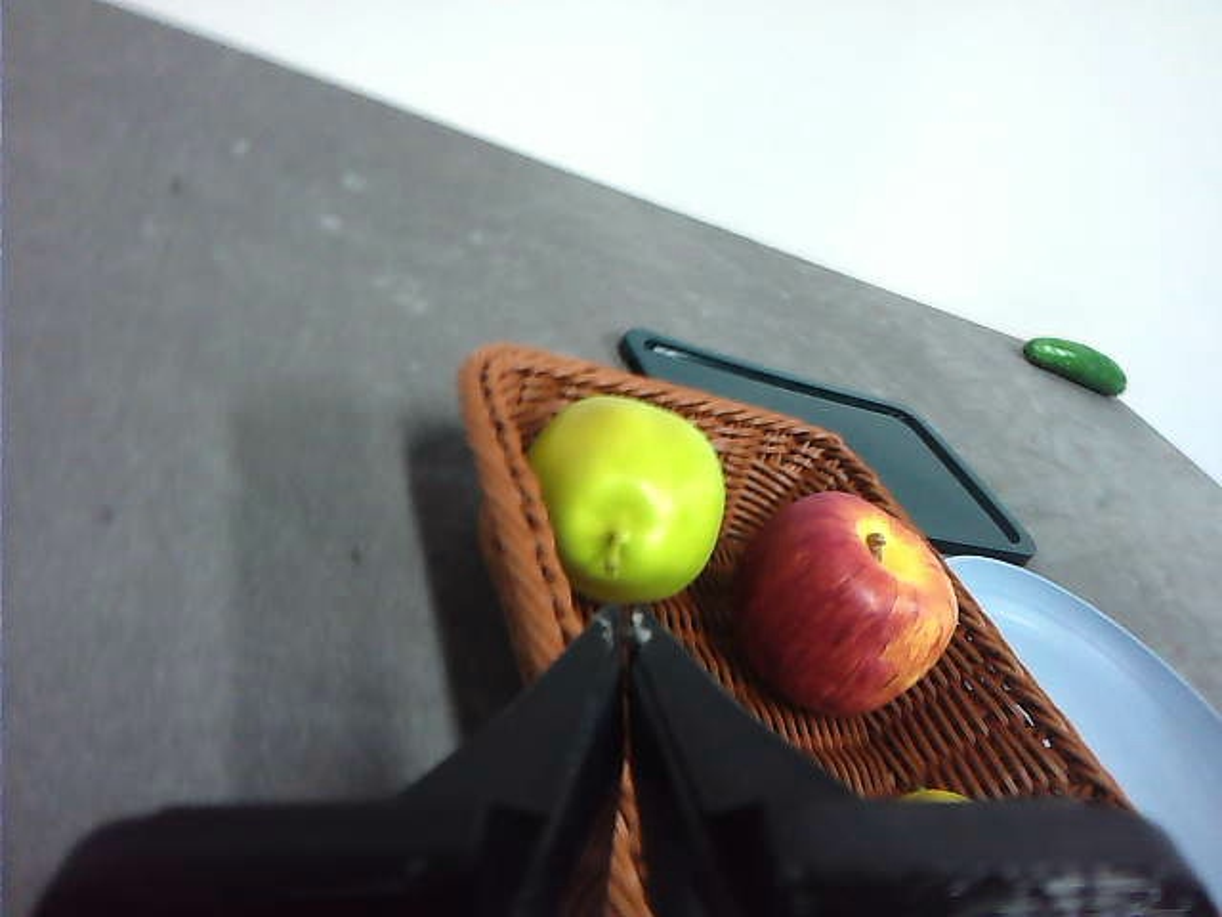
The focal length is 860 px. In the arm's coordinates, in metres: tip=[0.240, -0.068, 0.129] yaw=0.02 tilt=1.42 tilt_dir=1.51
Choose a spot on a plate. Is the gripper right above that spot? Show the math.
Plate: pixel (1152, 730)
Going straight down, the gripper lands: below the picture
Error right in the picture ~ 0.367 m
Error up in the picture ~ 0.225 m
Picture right, in the arm's axes = (cos(yaw), sin(yaw)) = (cos(0.02), sin(0.02)) = (1.000, 0.020)
Picture up, in the arm's axes = (-sin(yaw), cos(yaw)) = (-0.020, 1.000)
Move = error right * picture right + error up * picture up = 0.367 * (1.000, 0.020) + 0.225 * (-0.020, 1.000) = (0.362, 0.232) m
Target = tip + move = (0.240, -0.068) + (0.362, 0.232) = (0.602, 0.164) m
Length of the move = sqrt(0.362**2 + 0.232**2) = 0.430 m
Lined up (within 0.02 m)? 0.430 >= 0.02, so no
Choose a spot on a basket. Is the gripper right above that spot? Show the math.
Basket: pixel (974, 730)
Going straight down, the gripper lands: below the picture
Error right in the picture ~ 0.174 m
Error up in the picture ~ 0.116 m
Picture right, in the arm's axes = (cos(yaw), sin(yaw)) = (cos(0.02), sin(0.02)) = (1.000, 0.020)
Picture up, in the arm's axes = (-sin(yaw), cos(yaw)) = (-0.020, 1.000)
Move = error right * picture right + error up * picture up = 0.174 * (1.000, 0.020) + 0.116 * (-0.020, 1.000) = (0.172, 0.119) m
Target = tip + move = (0.240, -0.068) + (0.172, 0.119) = (0.412, 0.051) m
Length of the move = sqrt(0.172**2 + 0.119**2) = 0.209 m
Lined up (within 0.02 m)? 0.209 >= 0.02, so no
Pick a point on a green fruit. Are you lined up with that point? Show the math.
Green fruit: pixel (631, 472)
Going straight down, the gripper lands: below the picture
Error right in the picture ~ 0.022 m
Error up in the picture ~ 0.127 m
Picture right, in the arm's axes = (cos(yaw), sin(yaw)) = (cos(0.02), sin(0.02)) = (1.000, 0.020)
Picture up, in the arm's axes = (-sin(yaw), cos(yaw)) = (-0.020, 1.000)
Move = error right * picture right + error up * picture up = 0.022 * (1.000, 0.020) + 0.127 * (-0.020, 1.000) = (0.019, 0.127) m
Target = tip + move = (0.240, -0.068) + (0.019, 0.127) = (0.259, 0.059) m
Length of the move = sqrt(0.019**2 + 0.127**2) = 0.128 m
Lined up (within 0.02 m)? 0.128 >= 0.02, so no
